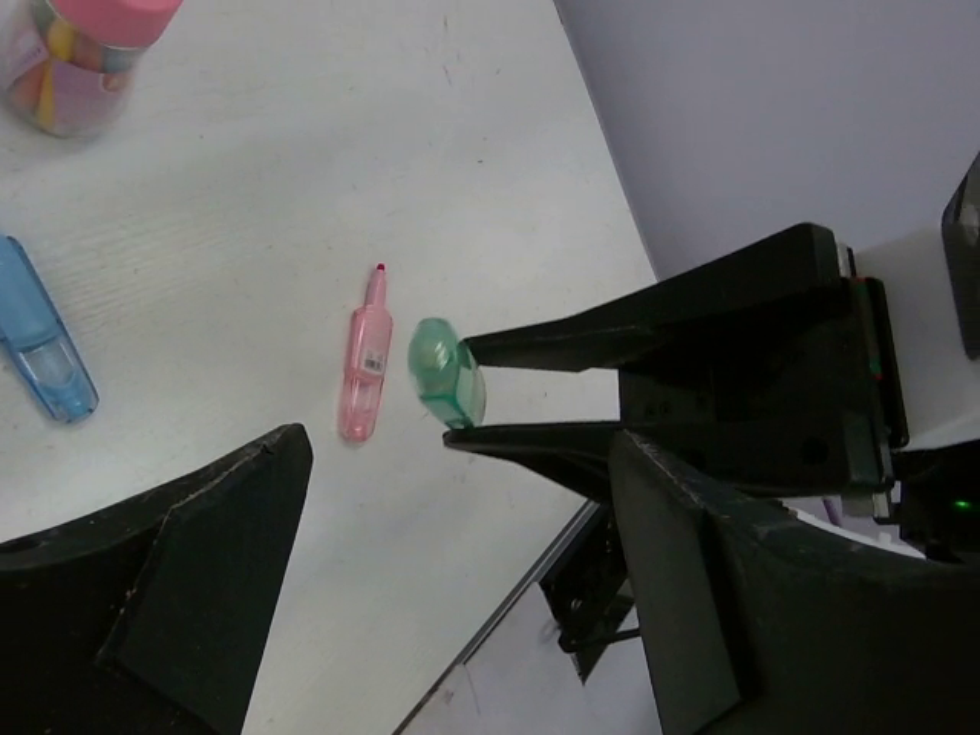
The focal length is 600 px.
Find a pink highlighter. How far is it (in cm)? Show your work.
Pixel: (363, 374)
Opposite edges: (354, 442), (380, 263)
Span in the image = sqrt((380 - 354)**2 + (442 - 263)**2) = 181 px
True span ~ 11.9 cm
Depth = focal length * true span / span in the image = 600 * 11.9 / 181 = 39.4 cm
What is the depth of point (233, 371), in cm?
33.0
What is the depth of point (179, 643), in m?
0.087
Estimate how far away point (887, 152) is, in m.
0.525
